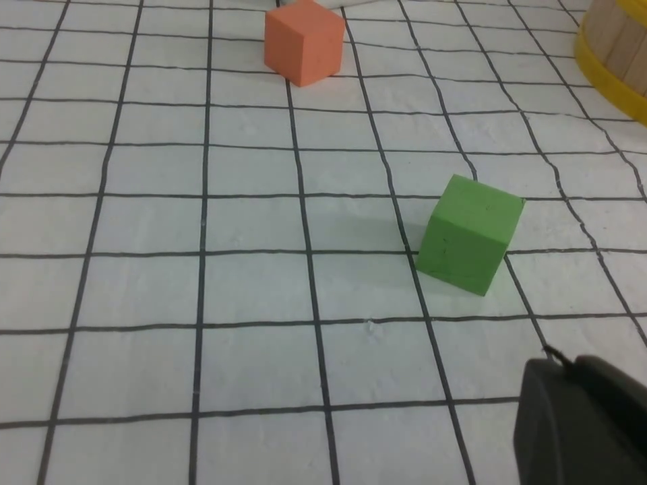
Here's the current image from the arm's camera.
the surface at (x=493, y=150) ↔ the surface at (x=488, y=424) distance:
17.5 centimeters
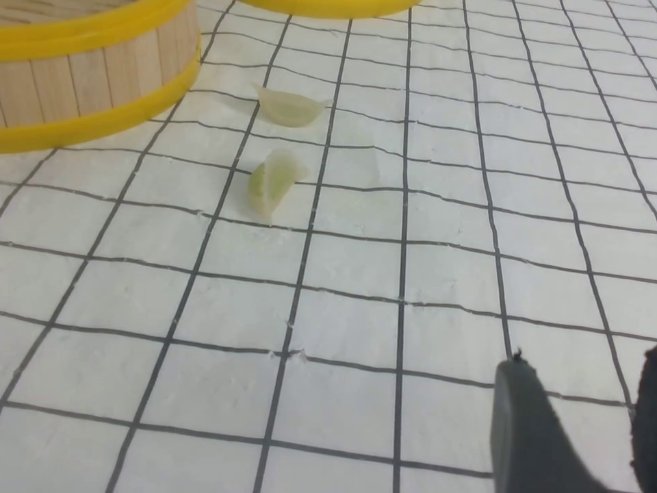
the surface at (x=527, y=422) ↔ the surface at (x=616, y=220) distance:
26.7 centimeters
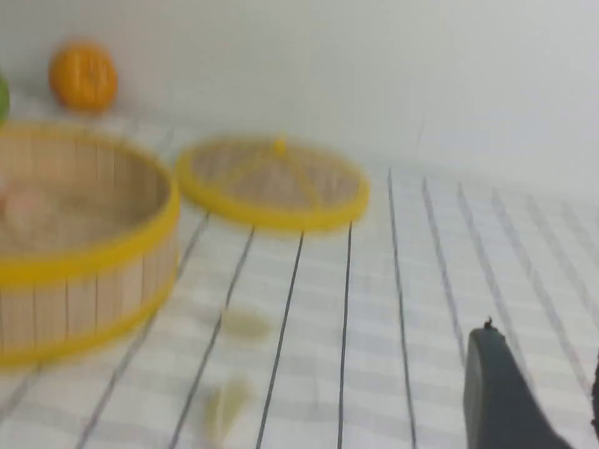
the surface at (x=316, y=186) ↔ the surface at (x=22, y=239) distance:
28.9 centimeters
